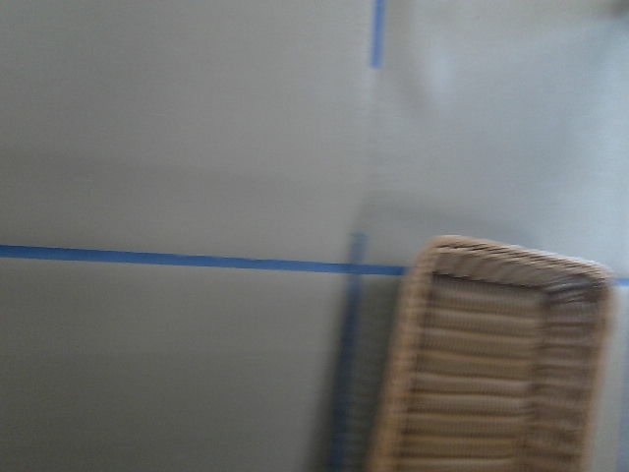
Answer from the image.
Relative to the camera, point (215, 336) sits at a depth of 407 mm.
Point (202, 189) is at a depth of 410 mm.
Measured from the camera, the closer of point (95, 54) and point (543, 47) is point (95, 54).
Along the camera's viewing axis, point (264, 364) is 415 mm out.
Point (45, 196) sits 369 mm from the camera.
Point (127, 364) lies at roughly 386 mm from the camera.
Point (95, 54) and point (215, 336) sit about 261 mm from each other.
